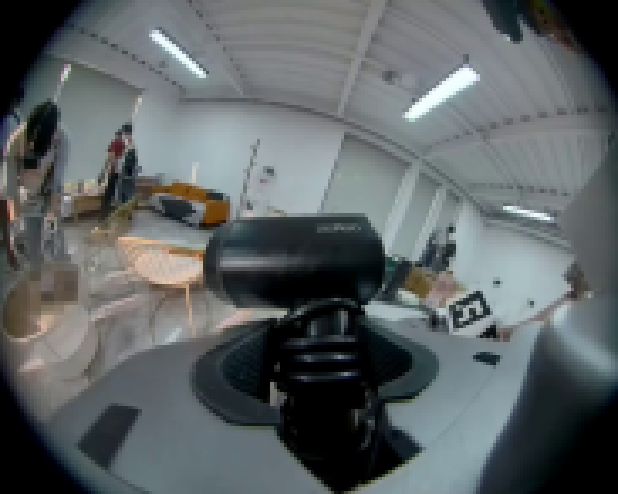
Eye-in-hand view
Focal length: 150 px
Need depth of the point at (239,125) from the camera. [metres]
2.28 meters

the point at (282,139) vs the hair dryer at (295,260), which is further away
The point at (282,139)

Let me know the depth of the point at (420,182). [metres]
2.89 meters

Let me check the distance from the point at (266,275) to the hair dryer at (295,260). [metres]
0.02 meters

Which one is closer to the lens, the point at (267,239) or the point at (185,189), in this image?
The point at (267,239)

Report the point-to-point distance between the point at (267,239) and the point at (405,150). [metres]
3.89 meters

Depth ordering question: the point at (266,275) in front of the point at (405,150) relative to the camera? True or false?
True

